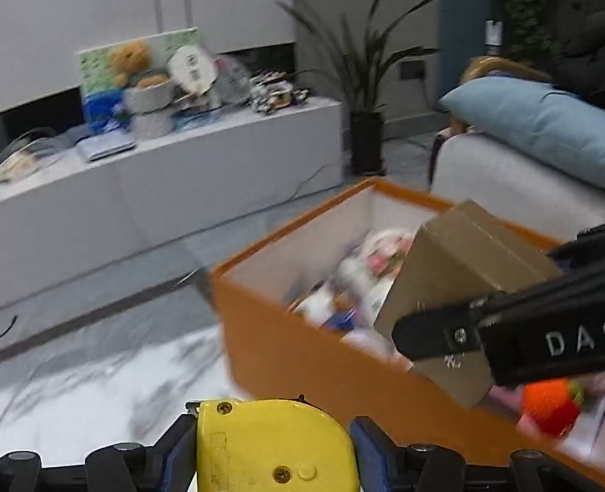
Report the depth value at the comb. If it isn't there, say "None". None
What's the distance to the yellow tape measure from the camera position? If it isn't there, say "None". 12.6 cm
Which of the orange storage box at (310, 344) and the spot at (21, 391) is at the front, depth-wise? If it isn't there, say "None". the orange storage box at (310, 344)
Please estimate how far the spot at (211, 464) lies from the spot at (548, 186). 79.9 cm
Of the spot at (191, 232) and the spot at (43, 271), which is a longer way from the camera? the spot at (191, 232)
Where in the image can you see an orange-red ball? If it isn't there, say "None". (547, 406)
